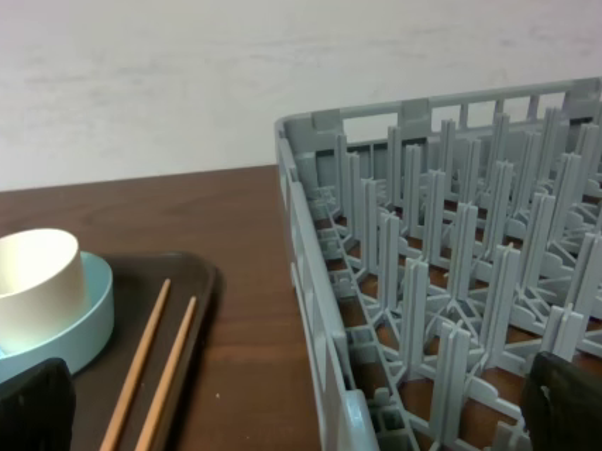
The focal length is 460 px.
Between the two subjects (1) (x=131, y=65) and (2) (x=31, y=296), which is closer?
(2) (x=31, y=296)

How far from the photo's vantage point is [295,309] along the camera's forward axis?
1.218 ft

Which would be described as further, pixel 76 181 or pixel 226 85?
pixel 76 181

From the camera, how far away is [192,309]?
371 millimetres

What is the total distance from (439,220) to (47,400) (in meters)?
0.356

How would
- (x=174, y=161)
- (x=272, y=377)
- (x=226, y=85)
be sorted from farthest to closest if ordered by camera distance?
(x=174, y=161)
(x=226, y=85)
(x=272, y=377)

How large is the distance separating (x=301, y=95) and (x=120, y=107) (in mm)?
230

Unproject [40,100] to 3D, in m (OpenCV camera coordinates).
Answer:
(-0.329, -0.158, 0.567)

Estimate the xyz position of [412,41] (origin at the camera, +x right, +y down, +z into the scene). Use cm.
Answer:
(13.3, -22.1, 55.1)

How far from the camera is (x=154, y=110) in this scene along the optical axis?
581 millimetres

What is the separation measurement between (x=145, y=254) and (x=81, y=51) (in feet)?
0.904

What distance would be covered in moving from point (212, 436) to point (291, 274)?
0.164 m

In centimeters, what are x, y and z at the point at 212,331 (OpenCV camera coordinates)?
(-6.9, 8.3, 35.4)

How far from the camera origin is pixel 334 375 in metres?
0.185

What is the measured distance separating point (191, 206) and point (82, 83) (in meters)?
0.208

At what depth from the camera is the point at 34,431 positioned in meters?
0.081

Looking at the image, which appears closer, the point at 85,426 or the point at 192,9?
the point at 85,426

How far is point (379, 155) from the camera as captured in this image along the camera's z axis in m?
0.507

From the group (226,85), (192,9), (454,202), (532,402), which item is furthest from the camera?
(226,85)

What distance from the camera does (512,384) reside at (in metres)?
0.286

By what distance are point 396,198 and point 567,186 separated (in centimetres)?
15.5

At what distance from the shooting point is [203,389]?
30.5 cm

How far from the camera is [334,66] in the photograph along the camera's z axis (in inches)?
22.17
